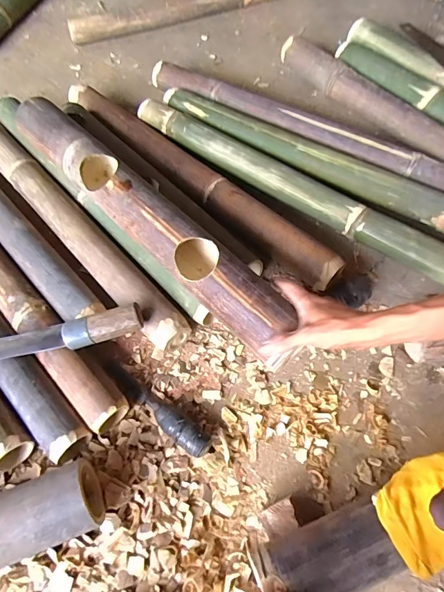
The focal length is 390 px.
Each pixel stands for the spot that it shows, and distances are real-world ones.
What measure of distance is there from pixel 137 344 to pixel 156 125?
1.382 ft

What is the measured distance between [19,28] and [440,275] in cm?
110.5

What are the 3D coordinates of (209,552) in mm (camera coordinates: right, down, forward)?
(-16, 319, 487)

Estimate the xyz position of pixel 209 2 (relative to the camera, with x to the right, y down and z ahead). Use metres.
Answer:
(-0.030, -0.698, 0.934)

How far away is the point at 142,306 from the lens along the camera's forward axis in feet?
1.861

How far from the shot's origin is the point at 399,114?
70.9cm

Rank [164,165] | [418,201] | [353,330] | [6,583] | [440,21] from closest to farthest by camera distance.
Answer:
1. [353,330]
2. [6,583]
3. [418,201]
4. [164,165]
5. [440,21]

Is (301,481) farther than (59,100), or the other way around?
(59,100)

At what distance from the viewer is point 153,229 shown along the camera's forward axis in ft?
1.761

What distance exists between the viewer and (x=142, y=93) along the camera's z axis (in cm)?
85.3

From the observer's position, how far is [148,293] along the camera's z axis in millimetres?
576

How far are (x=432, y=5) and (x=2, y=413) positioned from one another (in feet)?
3.846

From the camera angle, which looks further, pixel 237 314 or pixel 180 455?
pixel 180 455

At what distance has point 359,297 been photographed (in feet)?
1.927

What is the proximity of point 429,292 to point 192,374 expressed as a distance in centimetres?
39.1

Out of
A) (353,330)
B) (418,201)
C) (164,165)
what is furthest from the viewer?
(164,165)

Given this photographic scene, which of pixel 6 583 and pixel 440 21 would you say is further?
pixel 440 21

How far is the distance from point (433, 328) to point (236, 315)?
0.216 metres

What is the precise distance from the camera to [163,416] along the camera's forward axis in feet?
1.762

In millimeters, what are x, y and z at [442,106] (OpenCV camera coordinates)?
(391, -335, 696)

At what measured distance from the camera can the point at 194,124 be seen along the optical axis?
71.5 cm

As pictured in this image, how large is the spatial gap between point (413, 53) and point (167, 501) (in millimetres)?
890

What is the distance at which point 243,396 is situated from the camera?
0.571m
